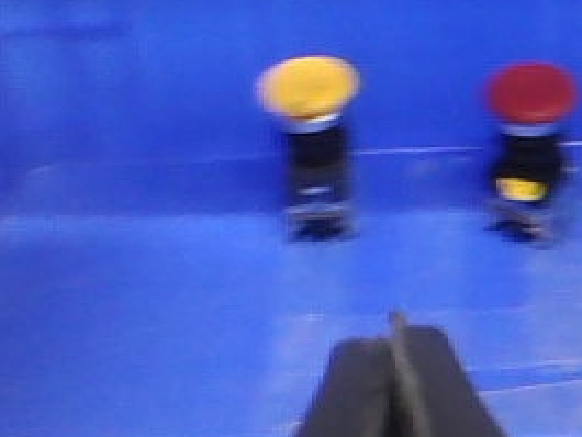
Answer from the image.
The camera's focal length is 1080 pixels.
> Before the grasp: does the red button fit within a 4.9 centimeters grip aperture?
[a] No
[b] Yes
b
